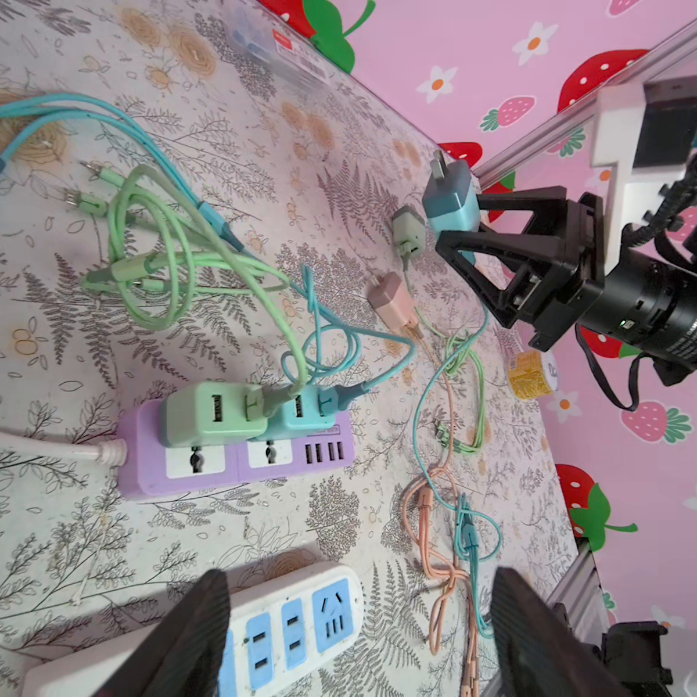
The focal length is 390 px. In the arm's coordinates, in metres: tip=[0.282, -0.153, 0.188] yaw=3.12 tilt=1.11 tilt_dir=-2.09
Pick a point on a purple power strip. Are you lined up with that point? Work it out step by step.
Purple power strip: at (327, 451)
Going straight down, the gripper lands at: (126, 578)
Offset right in the image ≈ 0.112 m
Offset up in the image ≈ 0.076 m
Image right, in the arm's axes = (cos(yaw), sin(yaw)) = (cos(3.12), sin(3.12)) = (-1.000, 0.022)
Image up, in the arm's axes = (-sin(yaw), cos(yaw)) = (-0.022, -1.000)
Move = offset right × image right + offset up × image up = 0.112 × (-1.000, 0.022) + 0.076 × (-0.022, -1.000) = (-0.114, -0.074) m
New position = tip + move = (0.282, -0.153) + (-0.114, -0.074) = (0.168, -0.227) m
Length of the move = √((-0.114)² + (-0.074)²) = 0.136 m
Lined up (within 0.02 m)? 0.136 ≥ 0.02, so no
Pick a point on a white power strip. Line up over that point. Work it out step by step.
White power strip: at (295, 620)
Going straight down, the gripper lands at: (126, 578)
Offset right in the image ≈ 0.096 m
Offset up in the image ≈ -0.025 m
Image right, in the arm's axes = (cos(yaw), sin(yaw)) = (cos(3.12), sin(3.12)) = (-1.000, 0.022)
Image up, in the arm's axes = (-sin(yaw), cos(yaw)) = (-0.022, -1.000)
Move = offset right × image right + offset up × image up = 0.096 × (-1.000, 0.022) + (-0.025) × (-0.022, -1.000) = (-0.095, 0.027) m
New position = tip + move = (0.282, -0.153) + (-0.095, 0.027) = (0.187, -0.126) m
Length of the move = √((-0.095)² + 0.027²) = 0.099 m
Lined up already (within 0.02 m)? 0.099 ≥ 0.02, so no
